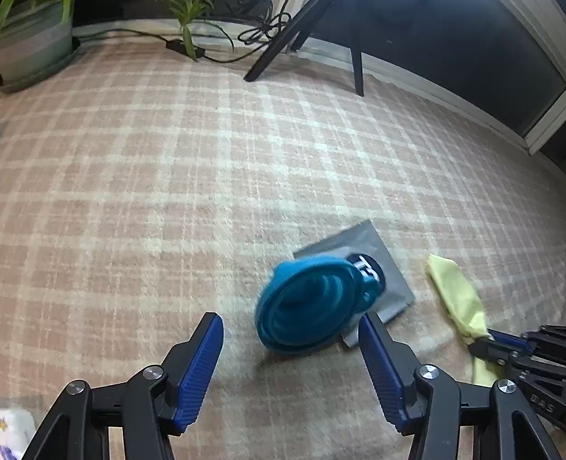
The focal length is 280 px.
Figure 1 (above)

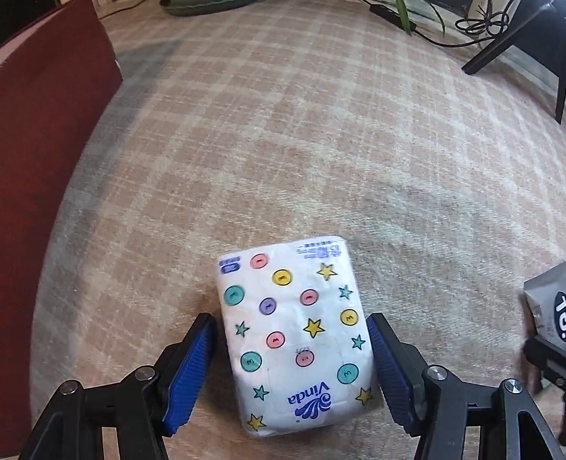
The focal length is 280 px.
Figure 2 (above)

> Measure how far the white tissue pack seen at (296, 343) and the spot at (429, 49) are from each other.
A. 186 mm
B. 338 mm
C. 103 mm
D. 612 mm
B
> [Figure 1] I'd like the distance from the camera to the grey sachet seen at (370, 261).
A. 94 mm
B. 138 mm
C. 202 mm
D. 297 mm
C
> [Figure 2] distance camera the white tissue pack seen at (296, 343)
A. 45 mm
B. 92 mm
B
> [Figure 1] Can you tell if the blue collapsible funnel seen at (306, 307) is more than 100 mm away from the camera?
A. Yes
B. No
A
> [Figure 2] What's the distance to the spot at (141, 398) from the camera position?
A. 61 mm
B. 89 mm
A
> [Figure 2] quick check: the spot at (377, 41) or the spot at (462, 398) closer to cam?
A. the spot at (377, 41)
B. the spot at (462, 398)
B
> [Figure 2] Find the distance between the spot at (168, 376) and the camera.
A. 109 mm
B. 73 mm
B
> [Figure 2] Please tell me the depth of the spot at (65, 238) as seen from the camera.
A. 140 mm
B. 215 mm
A
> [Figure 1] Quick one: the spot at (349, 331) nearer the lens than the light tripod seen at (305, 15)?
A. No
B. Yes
B
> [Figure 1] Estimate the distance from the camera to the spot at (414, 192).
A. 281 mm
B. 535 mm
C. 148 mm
A
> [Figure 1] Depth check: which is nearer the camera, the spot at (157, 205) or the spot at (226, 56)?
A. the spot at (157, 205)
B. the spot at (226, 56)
A
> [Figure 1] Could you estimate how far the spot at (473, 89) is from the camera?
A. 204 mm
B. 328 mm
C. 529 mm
C
